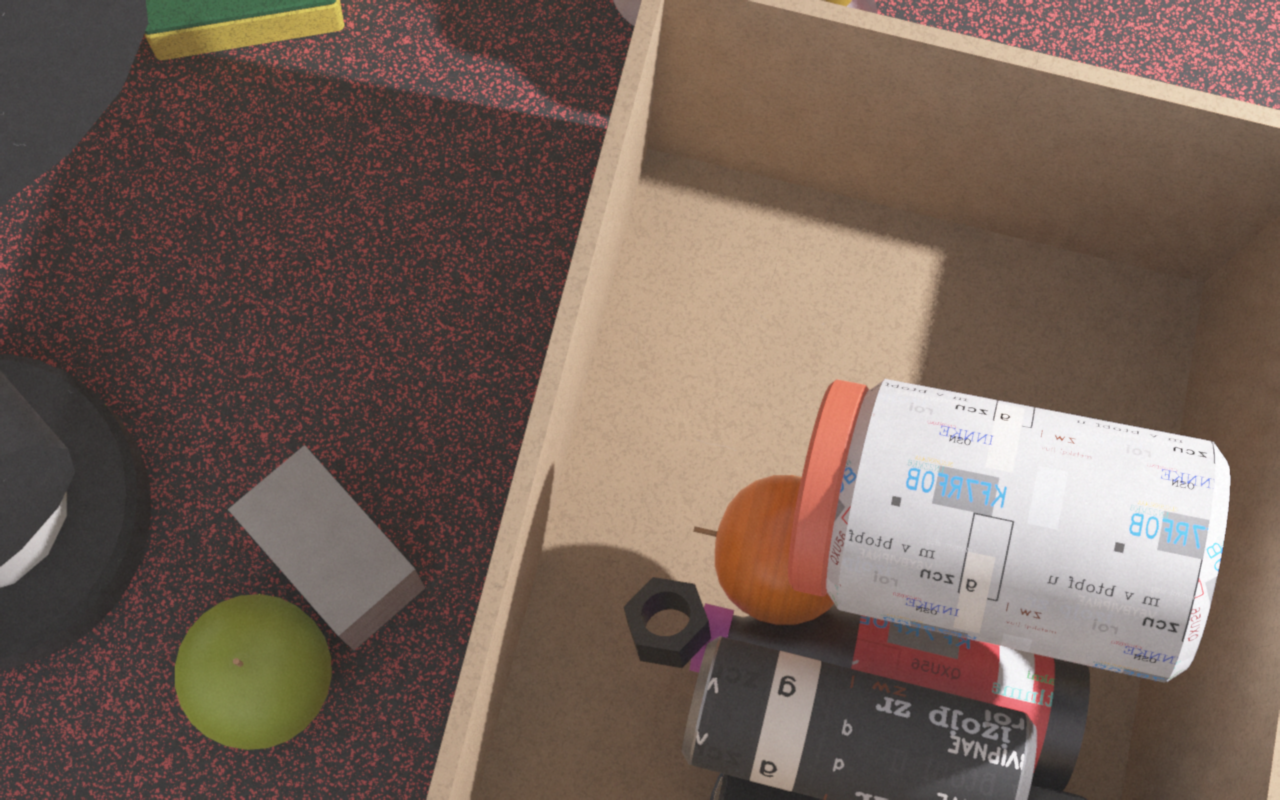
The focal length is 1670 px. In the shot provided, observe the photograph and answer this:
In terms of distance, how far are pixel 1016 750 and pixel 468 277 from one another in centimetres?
34.8

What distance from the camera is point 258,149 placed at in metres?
0.832

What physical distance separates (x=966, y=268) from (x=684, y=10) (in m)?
0.218

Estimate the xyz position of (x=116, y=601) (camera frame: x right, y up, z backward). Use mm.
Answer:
(-239, -92, -765)

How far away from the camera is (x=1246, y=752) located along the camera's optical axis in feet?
2.071

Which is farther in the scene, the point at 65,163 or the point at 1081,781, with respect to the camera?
the point at 65,163

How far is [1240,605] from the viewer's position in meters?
0.675

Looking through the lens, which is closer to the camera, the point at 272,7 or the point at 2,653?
the point at 2,653

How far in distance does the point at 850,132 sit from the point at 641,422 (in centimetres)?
16.8

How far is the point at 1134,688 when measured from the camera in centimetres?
77.7

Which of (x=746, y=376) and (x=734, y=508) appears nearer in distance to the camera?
(x=734, y=508)

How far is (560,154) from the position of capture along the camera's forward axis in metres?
0.838

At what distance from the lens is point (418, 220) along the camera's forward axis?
0.826 meters

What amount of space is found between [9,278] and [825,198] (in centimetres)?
40.0

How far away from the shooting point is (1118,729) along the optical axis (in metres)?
0.772

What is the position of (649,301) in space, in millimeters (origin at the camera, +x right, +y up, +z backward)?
(5, 48, -817)

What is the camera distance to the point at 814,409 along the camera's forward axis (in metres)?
0.806
